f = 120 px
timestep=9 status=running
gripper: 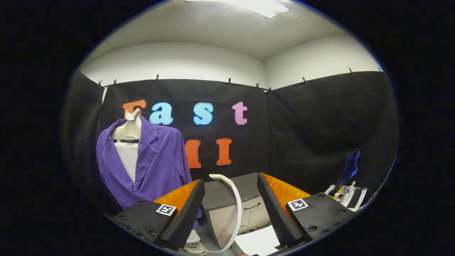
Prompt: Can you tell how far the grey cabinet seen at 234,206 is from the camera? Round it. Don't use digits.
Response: forty-seven centimetres

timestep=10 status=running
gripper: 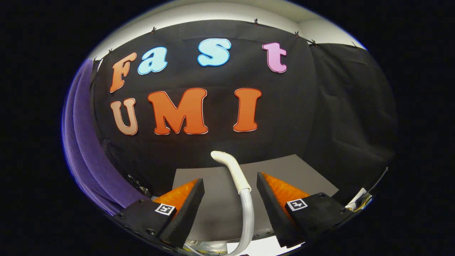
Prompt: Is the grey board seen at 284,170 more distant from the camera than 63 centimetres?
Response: no

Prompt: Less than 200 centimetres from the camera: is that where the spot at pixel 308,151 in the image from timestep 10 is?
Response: yes

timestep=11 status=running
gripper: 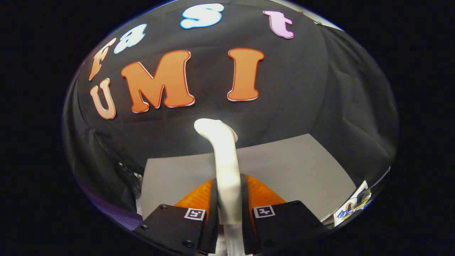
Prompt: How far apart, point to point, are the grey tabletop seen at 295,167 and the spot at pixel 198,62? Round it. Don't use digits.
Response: fifty-five centimetres

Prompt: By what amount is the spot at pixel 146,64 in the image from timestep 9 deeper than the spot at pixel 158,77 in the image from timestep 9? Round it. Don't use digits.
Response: twenty-eight centimetres

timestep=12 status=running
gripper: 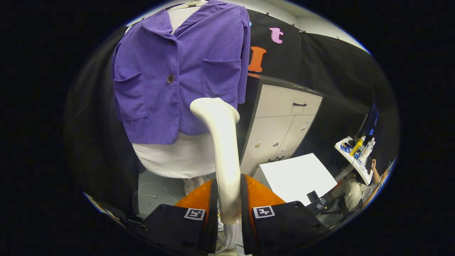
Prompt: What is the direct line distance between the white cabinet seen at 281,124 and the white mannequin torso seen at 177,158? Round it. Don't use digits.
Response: forty-eight centimetres

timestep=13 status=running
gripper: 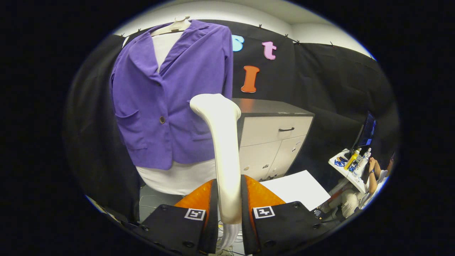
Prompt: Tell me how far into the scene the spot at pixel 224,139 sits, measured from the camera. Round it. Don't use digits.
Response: fourteen centimetres

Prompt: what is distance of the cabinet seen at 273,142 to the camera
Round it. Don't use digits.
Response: fifty-six centimetres

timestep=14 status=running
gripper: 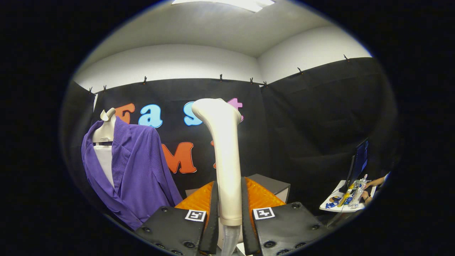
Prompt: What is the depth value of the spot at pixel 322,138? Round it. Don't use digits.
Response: eighty-three centimetres

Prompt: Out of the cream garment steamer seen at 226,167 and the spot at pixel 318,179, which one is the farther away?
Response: the spot at pixel 318,179

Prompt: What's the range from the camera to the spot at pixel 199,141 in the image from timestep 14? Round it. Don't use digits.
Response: one hundred centimetres

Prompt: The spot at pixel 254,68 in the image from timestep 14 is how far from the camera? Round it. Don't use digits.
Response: two hundred twenty-six centimetres

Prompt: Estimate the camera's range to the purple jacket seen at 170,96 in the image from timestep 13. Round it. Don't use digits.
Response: twenty-nine centimetres

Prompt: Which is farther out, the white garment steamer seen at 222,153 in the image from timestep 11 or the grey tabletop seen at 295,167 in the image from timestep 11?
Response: the grey tabletop

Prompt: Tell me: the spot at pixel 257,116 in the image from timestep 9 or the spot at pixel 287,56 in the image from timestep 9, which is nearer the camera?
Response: the spot at pixel 257,116 in the image from timestep 9

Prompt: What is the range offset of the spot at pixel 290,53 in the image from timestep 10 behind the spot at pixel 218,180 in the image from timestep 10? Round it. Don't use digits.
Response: twenty-six centimetres

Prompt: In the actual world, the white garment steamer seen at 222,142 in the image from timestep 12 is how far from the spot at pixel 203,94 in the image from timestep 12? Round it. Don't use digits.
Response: twenty centimetres

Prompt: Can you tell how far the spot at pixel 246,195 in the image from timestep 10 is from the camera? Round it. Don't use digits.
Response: twenty-three centimetres

